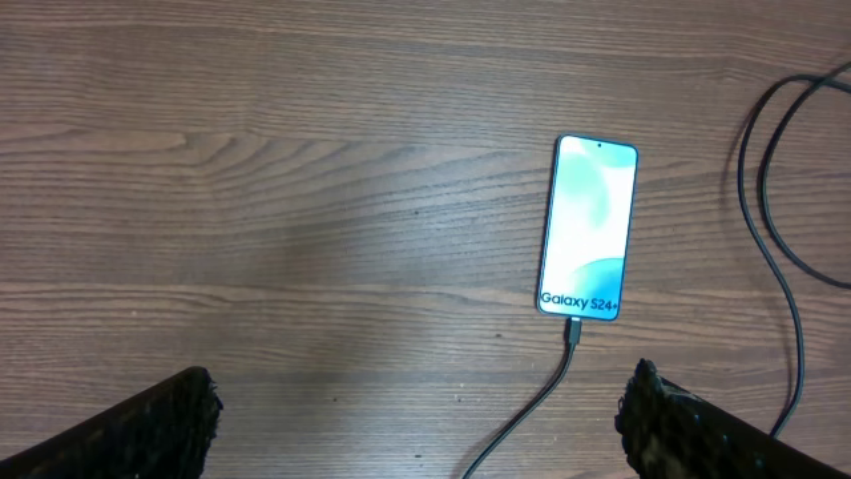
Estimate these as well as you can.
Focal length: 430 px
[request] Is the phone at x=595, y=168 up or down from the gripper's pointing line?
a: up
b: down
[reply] b
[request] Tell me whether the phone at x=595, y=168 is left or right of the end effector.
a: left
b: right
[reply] b
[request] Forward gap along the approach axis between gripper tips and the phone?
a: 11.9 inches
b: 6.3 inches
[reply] a
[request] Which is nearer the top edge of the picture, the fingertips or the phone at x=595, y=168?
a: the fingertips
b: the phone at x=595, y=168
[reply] b
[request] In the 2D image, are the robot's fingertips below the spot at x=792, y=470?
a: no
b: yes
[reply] a
